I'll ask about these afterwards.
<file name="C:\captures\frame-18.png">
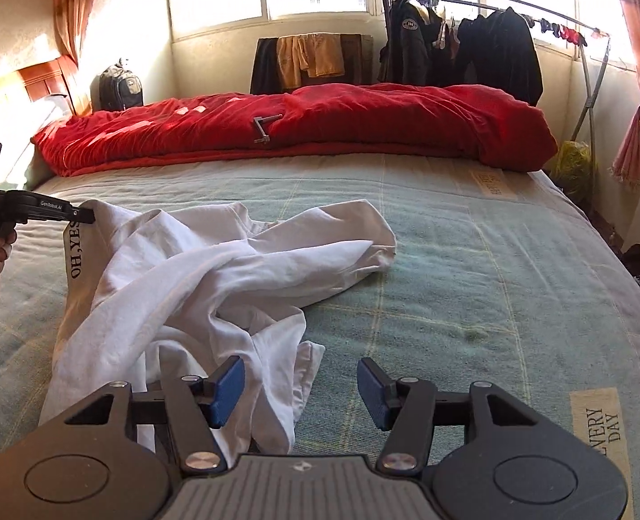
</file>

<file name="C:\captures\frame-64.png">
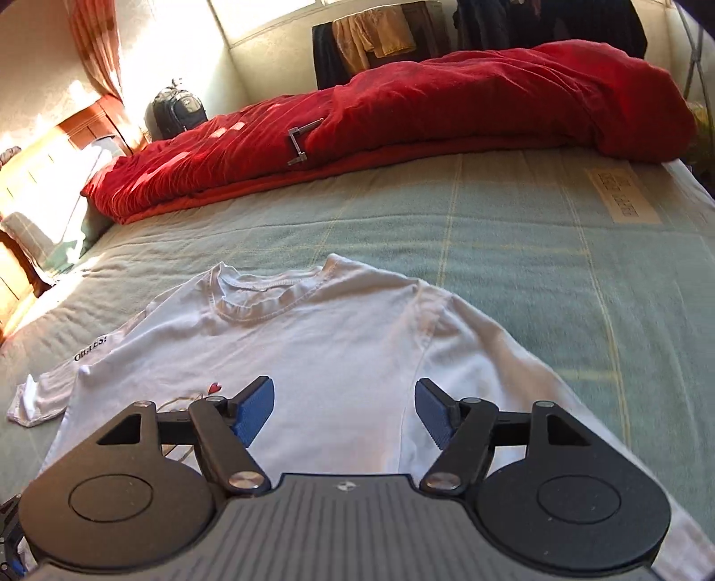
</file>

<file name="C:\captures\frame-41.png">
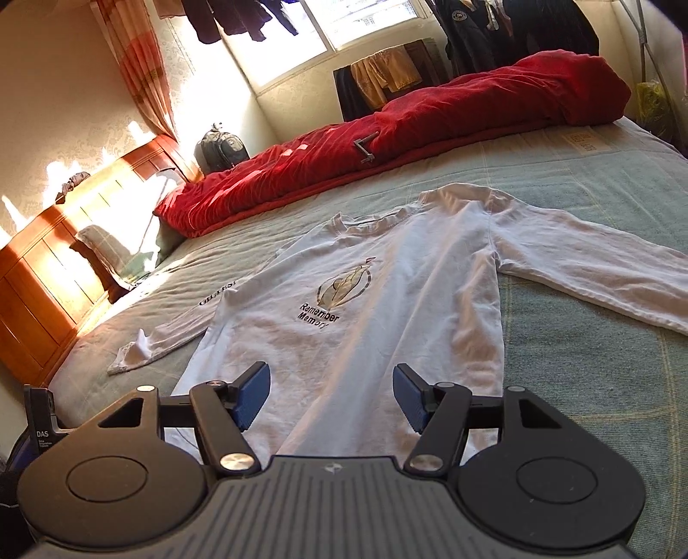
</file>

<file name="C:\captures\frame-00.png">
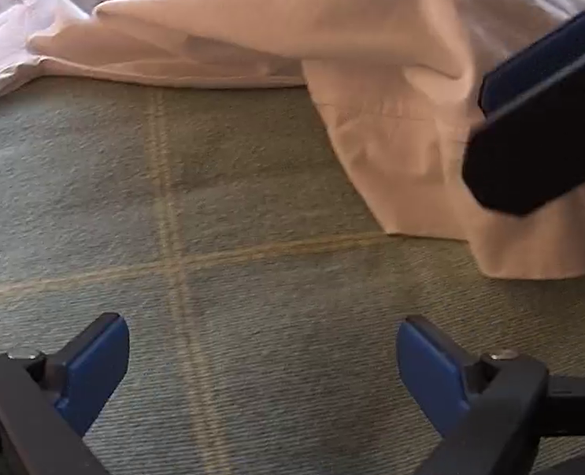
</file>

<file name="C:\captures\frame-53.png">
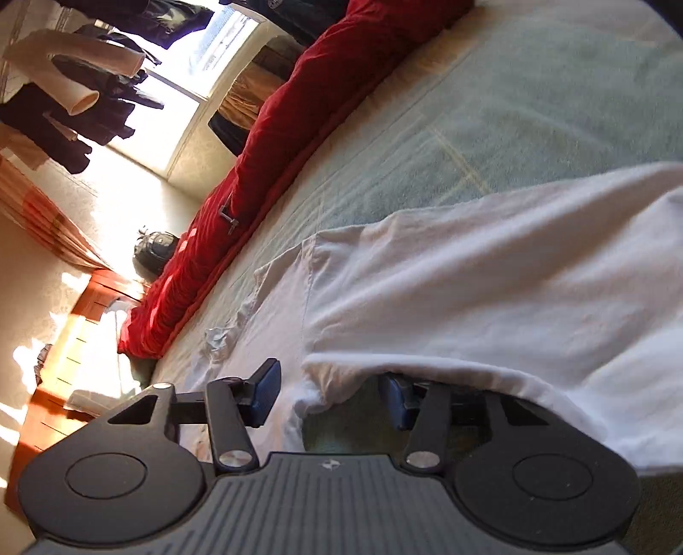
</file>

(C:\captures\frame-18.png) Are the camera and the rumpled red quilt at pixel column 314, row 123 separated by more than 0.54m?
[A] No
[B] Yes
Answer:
[B]
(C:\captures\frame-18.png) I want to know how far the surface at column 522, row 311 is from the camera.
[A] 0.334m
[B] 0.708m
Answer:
[A]
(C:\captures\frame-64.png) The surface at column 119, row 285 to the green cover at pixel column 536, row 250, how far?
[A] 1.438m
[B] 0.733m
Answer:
[B]
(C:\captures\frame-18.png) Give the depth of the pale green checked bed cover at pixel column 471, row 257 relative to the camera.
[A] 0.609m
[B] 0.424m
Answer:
[B]
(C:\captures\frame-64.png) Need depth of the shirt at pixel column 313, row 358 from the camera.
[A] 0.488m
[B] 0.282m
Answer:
[B]
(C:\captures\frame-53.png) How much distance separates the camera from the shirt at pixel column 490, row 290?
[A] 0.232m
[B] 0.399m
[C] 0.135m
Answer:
[C]
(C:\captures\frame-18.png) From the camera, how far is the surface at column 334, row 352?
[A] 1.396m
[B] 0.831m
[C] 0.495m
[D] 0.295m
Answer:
[D]
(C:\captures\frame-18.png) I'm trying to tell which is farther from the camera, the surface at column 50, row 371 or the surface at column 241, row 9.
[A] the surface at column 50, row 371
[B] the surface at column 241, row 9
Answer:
[B]
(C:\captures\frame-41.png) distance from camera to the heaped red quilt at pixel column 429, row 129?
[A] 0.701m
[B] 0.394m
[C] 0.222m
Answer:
[A]
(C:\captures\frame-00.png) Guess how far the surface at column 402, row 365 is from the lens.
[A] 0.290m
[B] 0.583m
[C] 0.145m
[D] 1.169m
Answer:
[C]
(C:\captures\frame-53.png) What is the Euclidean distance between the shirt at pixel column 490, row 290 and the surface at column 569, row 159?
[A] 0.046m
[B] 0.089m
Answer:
[B]
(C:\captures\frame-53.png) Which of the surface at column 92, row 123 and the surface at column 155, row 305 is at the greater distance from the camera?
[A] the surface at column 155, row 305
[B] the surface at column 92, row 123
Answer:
[B]
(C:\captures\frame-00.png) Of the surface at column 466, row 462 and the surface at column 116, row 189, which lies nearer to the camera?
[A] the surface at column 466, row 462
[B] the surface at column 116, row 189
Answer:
[A]
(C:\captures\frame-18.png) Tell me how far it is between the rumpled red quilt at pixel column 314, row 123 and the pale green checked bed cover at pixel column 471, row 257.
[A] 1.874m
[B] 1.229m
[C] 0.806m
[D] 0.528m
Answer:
[D]
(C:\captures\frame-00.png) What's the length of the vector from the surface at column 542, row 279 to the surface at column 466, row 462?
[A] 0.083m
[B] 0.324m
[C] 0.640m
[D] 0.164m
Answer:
[D]
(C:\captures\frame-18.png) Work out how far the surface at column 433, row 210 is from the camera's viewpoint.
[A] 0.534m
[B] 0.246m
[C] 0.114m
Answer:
[A]
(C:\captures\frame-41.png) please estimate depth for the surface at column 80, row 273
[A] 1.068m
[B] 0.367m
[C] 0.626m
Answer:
[A]
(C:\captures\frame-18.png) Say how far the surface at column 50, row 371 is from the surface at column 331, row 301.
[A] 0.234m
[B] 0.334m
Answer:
[B]
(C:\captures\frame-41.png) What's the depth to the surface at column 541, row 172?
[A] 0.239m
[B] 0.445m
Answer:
[B]
